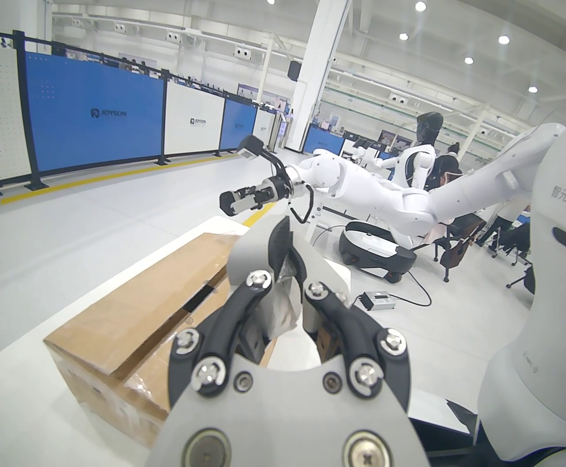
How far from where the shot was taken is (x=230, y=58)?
536.0 cm

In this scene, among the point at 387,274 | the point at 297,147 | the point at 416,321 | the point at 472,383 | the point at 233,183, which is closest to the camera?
the point at 472,383

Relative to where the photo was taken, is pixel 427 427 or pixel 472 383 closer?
pixel 427 427

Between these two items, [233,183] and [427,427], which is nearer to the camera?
[427,427]

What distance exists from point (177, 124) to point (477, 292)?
4386 millimetres

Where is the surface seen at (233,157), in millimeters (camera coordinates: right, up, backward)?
(-1145, 1555, -4294)

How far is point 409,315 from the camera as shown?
174.0 cm

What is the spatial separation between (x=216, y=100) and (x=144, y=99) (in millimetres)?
1350

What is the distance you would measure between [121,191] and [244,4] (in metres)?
5.94

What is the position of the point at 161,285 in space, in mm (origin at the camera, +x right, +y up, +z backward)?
(-183, -75, -296)

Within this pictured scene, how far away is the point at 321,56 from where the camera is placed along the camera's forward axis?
4706 mm

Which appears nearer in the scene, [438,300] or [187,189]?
[438,300]

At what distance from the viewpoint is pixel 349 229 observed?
2.13 metres

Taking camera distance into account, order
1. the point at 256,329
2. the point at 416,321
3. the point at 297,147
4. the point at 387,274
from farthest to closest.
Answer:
the point at 297,147 → the point at 387,274 → the point at 416,321 → the point at 256,329

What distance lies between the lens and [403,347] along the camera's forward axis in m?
0.07

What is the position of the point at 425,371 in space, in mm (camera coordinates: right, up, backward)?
(888, -903, -1322)

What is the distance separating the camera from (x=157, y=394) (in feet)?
0.62

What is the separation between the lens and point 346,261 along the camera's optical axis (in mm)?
2061

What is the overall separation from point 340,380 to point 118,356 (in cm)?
24.6

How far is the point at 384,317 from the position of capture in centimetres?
162.9

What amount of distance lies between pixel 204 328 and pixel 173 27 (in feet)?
24.10

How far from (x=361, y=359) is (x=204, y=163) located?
3811 mm

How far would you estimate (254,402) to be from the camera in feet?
0.18
